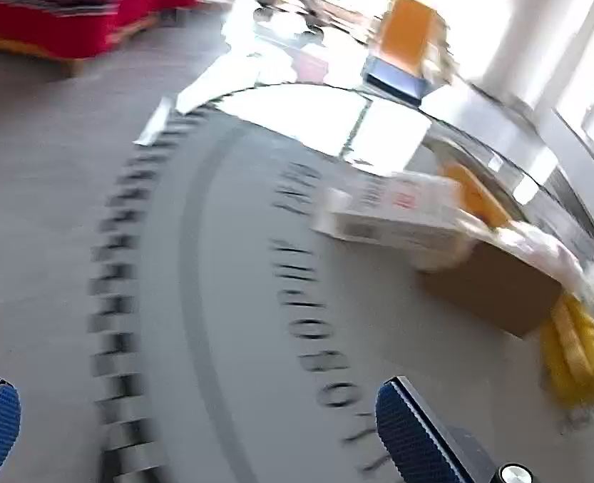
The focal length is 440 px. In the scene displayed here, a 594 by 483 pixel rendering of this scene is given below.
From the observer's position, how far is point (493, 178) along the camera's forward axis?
1.420 ft

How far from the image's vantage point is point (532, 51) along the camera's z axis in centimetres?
295.3

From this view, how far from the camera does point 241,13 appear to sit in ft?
7.980

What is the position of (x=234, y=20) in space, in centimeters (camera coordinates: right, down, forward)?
(-29.1, -124.4, 224.7)

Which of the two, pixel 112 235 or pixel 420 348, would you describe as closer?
pixel 112 235

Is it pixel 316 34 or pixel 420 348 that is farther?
pixel 316 34

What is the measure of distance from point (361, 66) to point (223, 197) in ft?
7.812

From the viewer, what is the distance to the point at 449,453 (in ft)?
0.265

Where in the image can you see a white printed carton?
(393, 211)

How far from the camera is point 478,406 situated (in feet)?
0.856

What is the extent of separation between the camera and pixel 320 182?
37.3 cm

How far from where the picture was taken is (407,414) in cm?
9.6

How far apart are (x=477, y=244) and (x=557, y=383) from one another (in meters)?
0.140

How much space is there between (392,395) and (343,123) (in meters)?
0.421

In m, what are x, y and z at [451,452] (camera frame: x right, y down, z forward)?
(0.034, 0.042, 0.081)

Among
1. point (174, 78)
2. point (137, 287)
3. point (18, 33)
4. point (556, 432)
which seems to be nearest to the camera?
point (137, 287)

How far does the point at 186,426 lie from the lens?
7.08 inches

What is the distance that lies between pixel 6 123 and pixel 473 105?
281.9 centimetres
